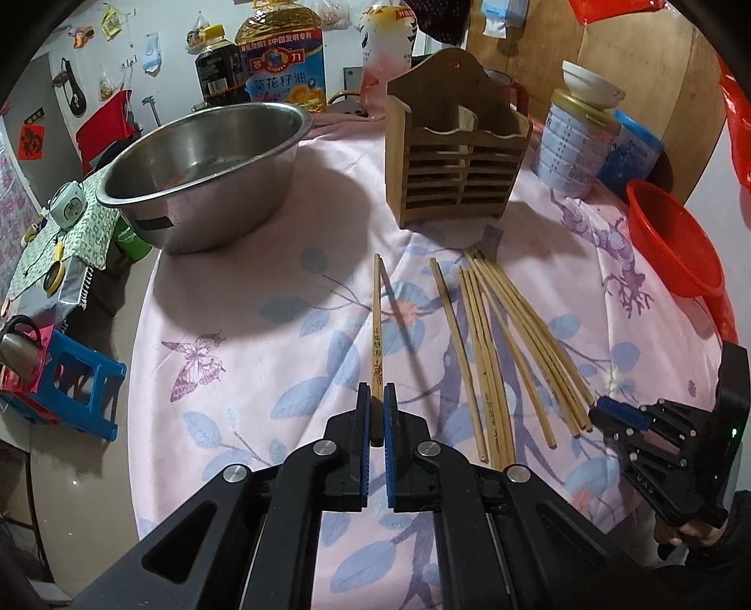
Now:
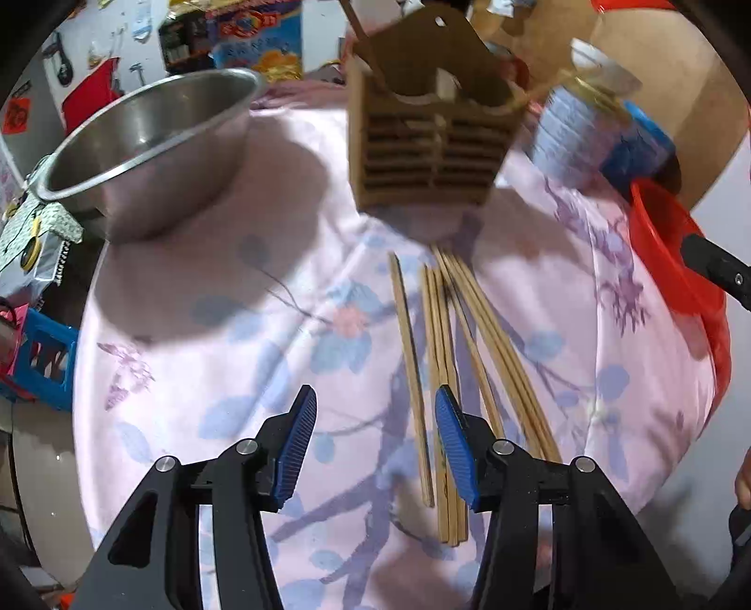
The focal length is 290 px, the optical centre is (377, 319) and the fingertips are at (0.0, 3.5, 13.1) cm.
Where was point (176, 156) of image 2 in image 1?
[239, 176]
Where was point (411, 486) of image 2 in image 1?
[468, 444]
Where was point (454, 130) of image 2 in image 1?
[475, 156]
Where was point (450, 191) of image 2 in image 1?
[474, 207]
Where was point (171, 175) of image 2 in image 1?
[232, 194]
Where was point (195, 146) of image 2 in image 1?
[257, 169]
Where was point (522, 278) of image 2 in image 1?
[539, 274]
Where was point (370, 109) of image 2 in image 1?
[410, 141]
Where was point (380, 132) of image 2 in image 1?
[417, 159]
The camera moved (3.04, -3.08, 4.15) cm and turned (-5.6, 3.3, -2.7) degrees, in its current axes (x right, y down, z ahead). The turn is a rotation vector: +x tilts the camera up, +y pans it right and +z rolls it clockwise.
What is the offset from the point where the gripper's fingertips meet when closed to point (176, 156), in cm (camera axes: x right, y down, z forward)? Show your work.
Match in image 1: (239, 176)
Lens distortion: too large to triangulate
Estimated depth ≈ 14.8 cm
Right of the camera ≈ -14.7 cm
Down from the camera ≈ -12.0 cm
Offset = (right, down, depth) - fingertips = (-14.7, -12.0, 14.8) - (0.0, 3.5, 13.1) = (-14.7, -15.5, 1.7) cm
Between the fingers? no
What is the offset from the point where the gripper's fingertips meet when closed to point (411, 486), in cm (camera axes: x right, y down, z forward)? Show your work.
Match in image 1: (468, 444)
Lens distortion: too large to triangulate
Estimated depth ≈ 16.3 cm
Right of the camera ≈ 2.2 cm
Down from the camera ≈ 10.7 cm
Offset = (right, down, depth) - fingertips = (2.2, 10.7, 16.3) - (0.0, 3.5, 13.1) = (2.2, 7.2, 3.2) cm
Between the fingers? no
